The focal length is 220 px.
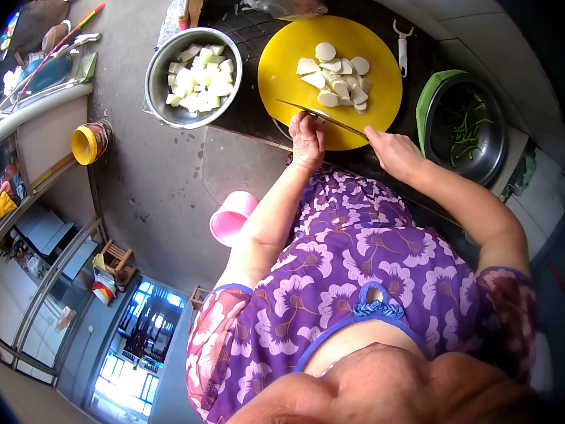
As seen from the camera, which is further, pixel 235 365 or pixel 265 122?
pixel 265 122

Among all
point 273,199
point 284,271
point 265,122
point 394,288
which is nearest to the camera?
point 394,288

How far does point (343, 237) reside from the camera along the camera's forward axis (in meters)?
0.250

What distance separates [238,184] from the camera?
145.5 cm

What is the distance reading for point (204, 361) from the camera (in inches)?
6.22

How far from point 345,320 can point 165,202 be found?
1852 millimetres

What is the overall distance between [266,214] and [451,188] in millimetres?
334

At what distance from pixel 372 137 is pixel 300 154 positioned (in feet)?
0.558

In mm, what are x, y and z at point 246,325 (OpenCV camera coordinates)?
(-36, 113, 196)

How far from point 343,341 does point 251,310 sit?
0.322 ft

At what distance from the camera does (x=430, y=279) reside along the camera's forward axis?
176 mm

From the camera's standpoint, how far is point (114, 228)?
6.757 ft

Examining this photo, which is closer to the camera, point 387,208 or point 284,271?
point 284,271

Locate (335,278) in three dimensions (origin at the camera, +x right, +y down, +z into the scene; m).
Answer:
(0.057, 0.071, 0.223)

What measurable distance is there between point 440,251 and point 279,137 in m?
0.437

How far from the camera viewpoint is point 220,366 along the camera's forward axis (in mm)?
166

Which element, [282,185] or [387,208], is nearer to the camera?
[387,208]

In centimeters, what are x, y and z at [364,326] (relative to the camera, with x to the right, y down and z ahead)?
(8.3, 11.6, 18.8)

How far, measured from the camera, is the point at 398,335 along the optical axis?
6.60 inches

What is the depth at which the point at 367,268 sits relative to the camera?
222 millimetres

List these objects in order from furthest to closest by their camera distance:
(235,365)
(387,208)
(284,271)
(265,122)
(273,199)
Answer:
(265,122) → (273,199) → (387,208) → (284,271) → (235,365)

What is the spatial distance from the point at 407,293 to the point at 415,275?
0.023 m

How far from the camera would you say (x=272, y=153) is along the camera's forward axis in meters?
1.242
